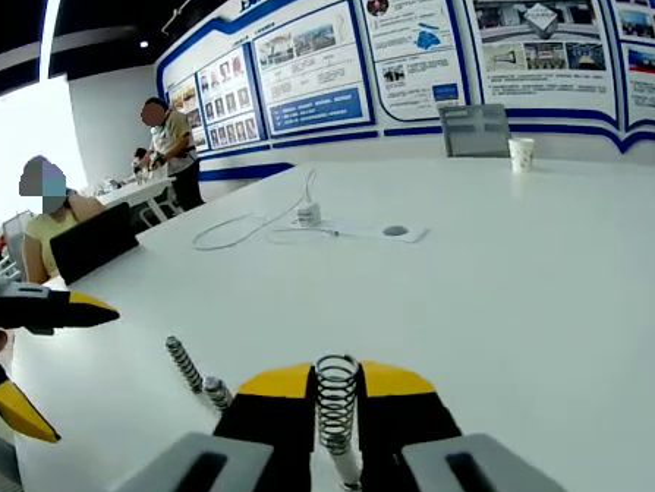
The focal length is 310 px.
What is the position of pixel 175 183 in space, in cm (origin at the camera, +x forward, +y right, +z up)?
(228.8, -126.2, 48.9)

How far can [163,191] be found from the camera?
2.200 metres

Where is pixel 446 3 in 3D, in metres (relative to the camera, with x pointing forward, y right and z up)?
(1.459, 0.782, 1.591)

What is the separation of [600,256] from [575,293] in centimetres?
10.0

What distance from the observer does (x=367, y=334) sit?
0.280 m

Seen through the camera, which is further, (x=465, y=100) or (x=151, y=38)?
(x=151, y=38)

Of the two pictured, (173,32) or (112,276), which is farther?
(173,32)

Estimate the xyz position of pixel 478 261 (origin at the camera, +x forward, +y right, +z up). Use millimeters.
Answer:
(350, 186, -22)

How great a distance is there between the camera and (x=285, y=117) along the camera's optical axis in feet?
9.029

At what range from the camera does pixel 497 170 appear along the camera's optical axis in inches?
27.94

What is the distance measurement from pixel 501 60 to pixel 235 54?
2.606 metres

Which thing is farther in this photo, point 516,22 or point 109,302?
point 516,22

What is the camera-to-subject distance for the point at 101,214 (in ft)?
1.863

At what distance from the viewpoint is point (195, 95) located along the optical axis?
3.418 metres

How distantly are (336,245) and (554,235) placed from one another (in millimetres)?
335

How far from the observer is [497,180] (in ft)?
2.061

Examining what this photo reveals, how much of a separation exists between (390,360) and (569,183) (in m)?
0.610

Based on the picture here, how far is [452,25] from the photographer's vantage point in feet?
5.016

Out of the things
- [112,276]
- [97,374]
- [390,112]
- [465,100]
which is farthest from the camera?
[390,112]

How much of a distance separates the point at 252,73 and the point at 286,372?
324.4 centimetres

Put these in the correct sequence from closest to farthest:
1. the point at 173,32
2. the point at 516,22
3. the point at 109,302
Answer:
the point at 109,302, the point at 516,22, the point at 173,32

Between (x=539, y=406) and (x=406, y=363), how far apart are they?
0.378ft

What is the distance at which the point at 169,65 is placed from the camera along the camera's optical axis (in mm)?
3486
